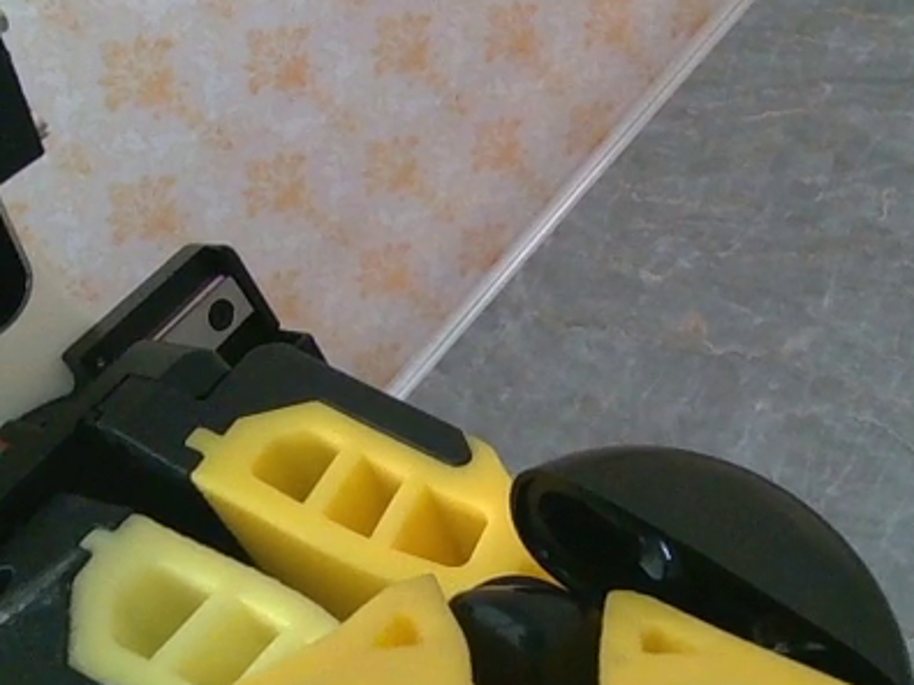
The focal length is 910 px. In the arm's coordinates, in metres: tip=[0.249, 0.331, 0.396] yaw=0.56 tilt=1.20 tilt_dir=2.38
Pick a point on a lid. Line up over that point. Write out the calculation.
Lid: pixel (672, 526)
Where the gripper would land: (549, 640)
Error right in the image ≈ 0.016 m
Error up in the image ≈ 0.008 m
Image right, in the arm's axes = (cos(yaw), sin(yaw)) = (cos(0.56), sin(0.56)) = (0.847, 0.531)
Image up, in the arm's axes = (-sin(yaw), cos(yaw)) = (-0.531, 0.847)
Move = error right * image right + error up * image up = 0.016 * (0.847, 0.531) + 0.008 * (-0.531, 0.847) = (0.009, 0.015) m
New position = tip + move = (0.249, 0.331) + (0.009, 0.015) = (0.258, 0.346) m
Length of the move = sqrt(0.009^2 + 0.015^2) = 0.017 m
Lined up before moving (within 0.02 m)? 0.017 < 0.02, so yes
